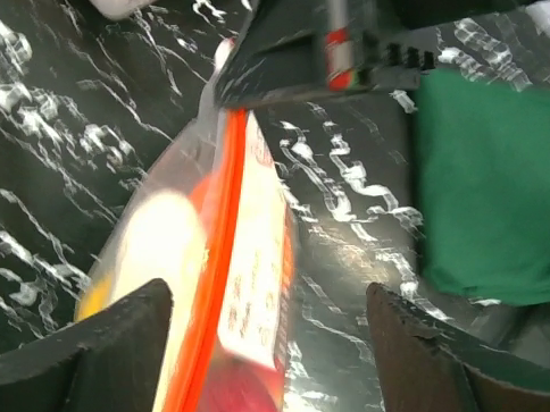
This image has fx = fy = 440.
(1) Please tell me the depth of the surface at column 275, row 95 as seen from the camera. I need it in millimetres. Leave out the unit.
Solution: 200
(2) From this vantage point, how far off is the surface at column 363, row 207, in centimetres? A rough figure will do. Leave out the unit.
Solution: 46
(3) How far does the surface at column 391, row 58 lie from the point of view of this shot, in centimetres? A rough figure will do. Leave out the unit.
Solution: 17
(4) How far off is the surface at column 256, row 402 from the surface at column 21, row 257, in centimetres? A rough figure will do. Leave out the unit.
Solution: 25
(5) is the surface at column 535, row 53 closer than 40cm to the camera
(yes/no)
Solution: No.
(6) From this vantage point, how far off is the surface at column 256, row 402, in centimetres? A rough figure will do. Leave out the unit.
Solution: 23
